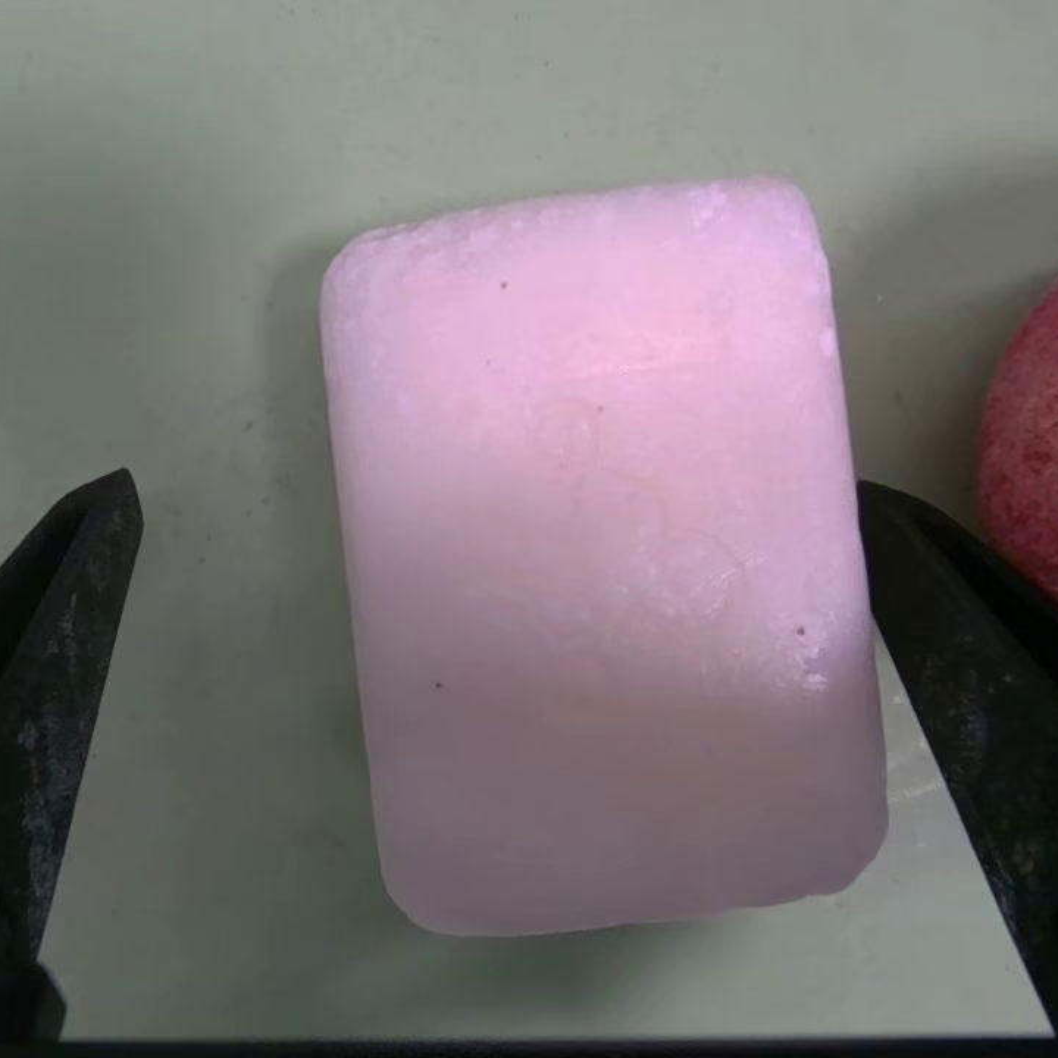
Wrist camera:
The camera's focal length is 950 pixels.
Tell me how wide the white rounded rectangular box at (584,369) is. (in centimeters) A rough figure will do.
Looks like 6 centimeters.
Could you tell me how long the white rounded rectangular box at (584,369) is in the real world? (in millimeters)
About 83 millimeters.
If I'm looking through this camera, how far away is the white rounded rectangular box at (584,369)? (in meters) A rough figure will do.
0.11 meters or so.
